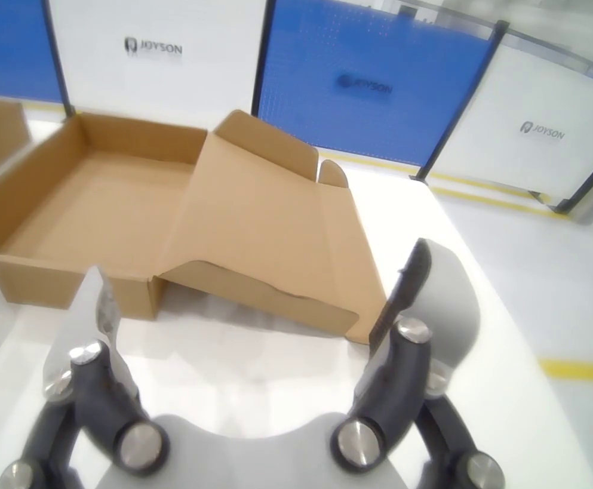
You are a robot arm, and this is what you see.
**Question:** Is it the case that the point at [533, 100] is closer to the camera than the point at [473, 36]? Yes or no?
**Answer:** no

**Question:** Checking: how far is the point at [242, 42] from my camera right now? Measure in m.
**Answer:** 1.89 m

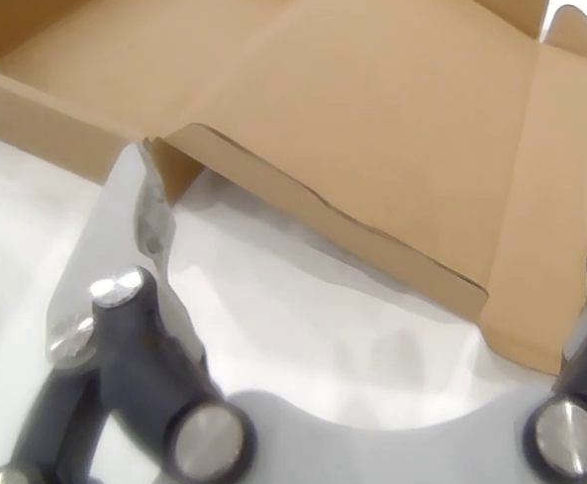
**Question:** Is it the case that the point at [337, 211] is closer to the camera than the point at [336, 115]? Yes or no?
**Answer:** yes

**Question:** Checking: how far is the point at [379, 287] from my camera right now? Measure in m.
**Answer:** 0.30 m

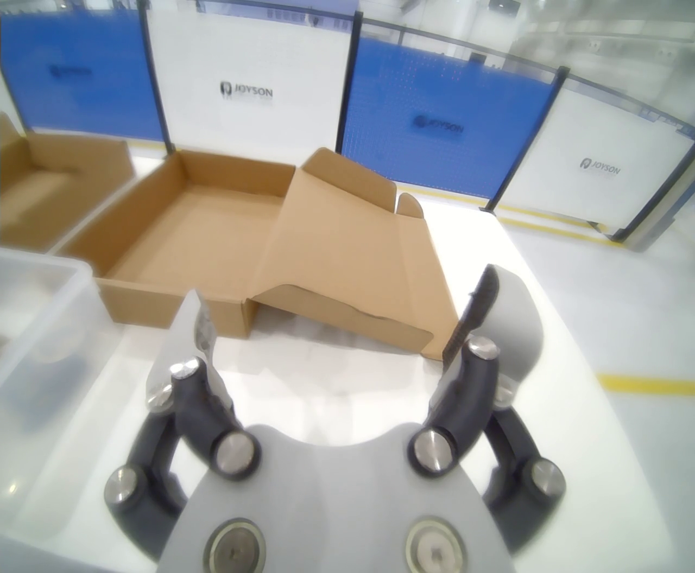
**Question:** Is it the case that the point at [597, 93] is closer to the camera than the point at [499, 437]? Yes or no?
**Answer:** no

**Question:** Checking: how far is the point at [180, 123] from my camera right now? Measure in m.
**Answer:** 2.13 m

